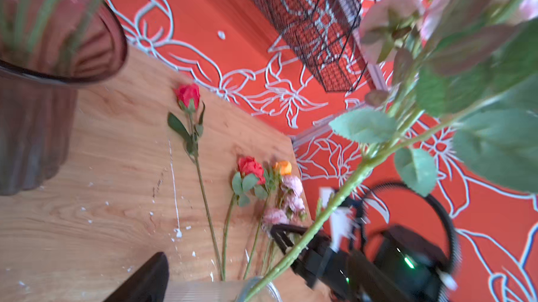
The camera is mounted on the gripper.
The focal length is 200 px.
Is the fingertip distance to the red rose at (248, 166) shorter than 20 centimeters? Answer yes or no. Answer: no
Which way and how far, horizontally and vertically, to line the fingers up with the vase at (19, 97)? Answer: left 15.7 centimeters / up 5.5 centimeters
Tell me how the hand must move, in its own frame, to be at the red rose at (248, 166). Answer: left 1.4 centimeters / down 18.7 centimeters / forward 38.1 centimeters
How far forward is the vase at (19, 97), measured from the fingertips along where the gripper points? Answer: 7.5 centimeters
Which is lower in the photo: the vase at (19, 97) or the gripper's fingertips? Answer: the gripper's fingertips
